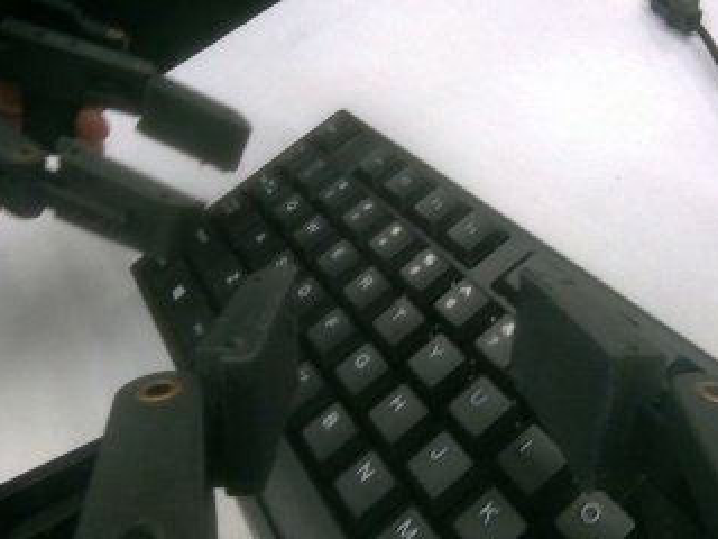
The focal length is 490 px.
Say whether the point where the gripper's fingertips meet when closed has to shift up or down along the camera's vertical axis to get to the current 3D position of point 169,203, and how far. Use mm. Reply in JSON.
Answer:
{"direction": "up", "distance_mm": 26}

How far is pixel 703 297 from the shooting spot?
6.20 inches

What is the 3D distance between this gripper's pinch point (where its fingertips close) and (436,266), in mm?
57

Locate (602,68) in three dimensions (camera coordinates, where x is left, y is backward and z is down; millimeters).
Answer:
(-118, -234, -97)

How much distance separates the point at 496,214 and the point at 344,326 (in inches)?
2.67

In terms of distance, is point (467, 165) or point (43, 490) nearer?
point (43, 490)

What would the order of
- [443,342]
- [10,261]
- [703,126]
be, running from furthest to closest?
[10,261] > [703,126] > [443,342]

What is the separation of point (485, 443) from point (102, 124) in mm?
193

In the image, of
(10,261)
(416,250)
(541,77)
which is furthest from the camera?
(10,261)

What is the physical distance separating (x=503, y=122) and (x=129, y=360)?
0.662 feet

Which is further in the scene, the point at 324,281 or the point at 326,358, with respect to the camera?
the point at 324,281

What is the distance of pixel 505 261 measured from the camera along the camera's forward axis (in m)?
0.164

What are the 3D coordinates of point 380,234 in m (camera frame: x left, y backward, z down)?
(-0.008, -0.183, -0.013)

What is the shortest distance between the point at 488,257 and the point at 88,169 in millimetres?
126

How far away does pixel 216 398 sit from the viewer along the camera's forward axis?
0.069 meters

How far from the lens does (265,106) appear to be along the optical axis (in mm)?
297

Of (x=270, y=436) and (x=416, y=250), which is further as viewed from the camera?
(x=416, y=250)

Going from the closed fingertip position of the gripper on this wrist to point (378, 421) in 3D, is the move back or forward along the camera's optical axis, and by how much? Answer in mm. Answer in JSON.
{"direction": "forward", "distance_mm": 31}

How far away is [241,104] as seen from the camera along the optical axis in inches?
12.05

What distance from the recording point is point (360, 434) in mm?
143

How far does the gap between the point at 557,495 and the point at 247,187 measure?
6.91 inches

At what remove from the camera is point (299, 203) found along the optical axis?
0.207 metres

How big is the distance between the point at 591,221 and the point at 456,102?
3.95 inches

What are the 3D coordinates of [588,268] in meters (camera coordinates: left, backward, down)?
(-0.083, -0.175, 0.000)

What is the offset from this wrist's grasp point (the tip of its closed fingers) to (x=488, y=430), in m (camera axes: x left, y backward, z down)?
(-0.025, -0.020, 0.037)

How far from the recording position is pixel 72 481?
6.1 cm

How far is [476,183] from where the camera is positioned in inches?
8.43
